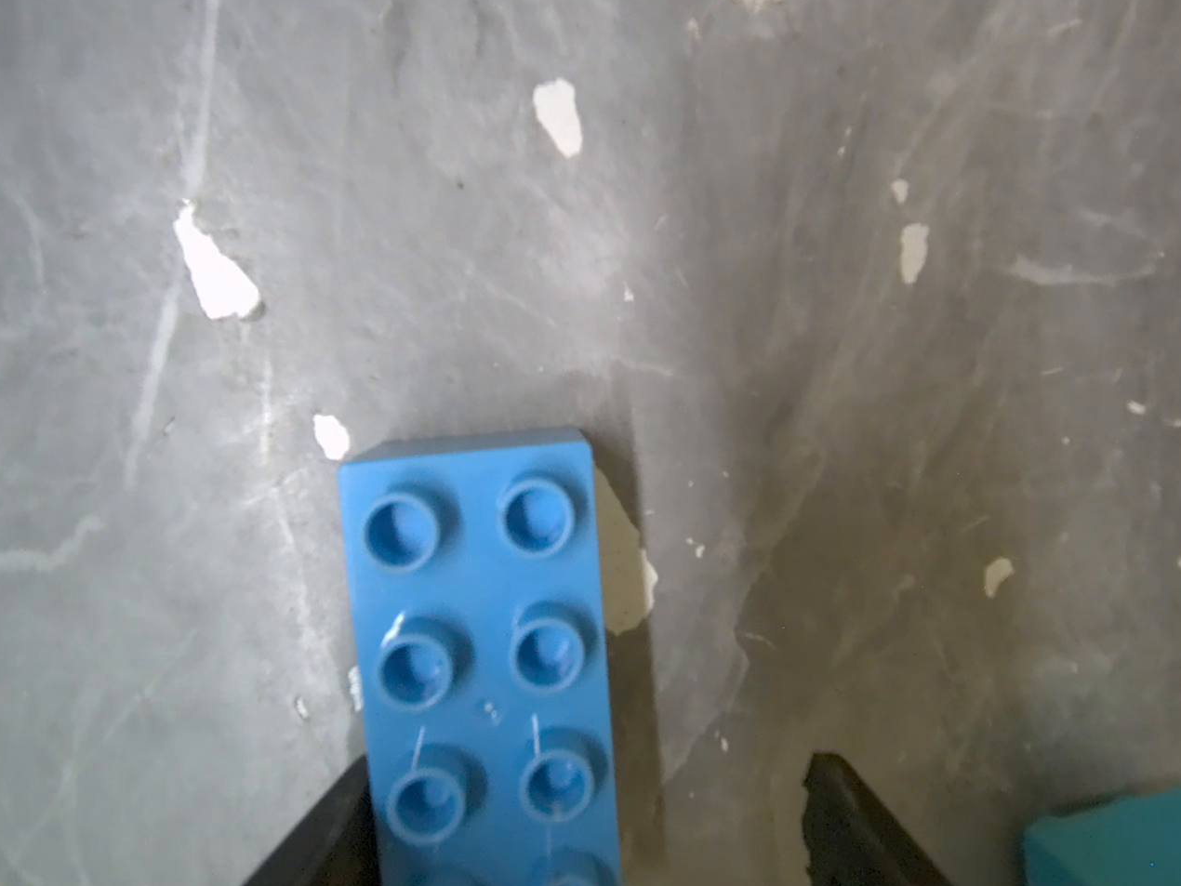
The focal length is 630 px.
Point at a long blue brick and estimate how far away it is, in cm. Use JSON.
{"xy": [483, 691], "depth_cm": 8.3}
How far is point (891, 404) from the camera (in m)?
0.105
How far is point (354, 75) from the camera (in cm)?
9.1
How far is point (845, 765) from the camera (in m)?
0.090
